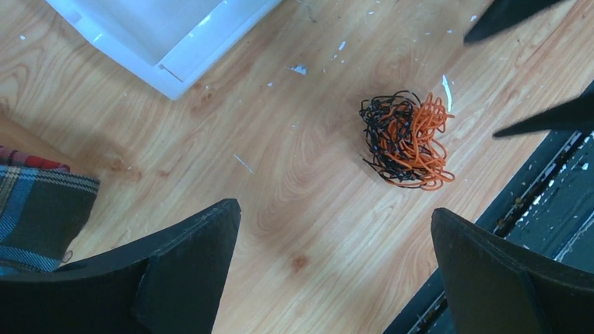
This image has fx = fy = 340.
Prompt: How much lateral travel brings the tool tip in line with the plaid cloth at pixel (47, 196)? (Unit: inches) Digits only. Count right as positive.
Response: -6.7

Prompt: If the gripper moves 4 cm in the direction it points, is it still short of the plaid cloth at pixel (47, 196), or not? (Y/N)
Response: N

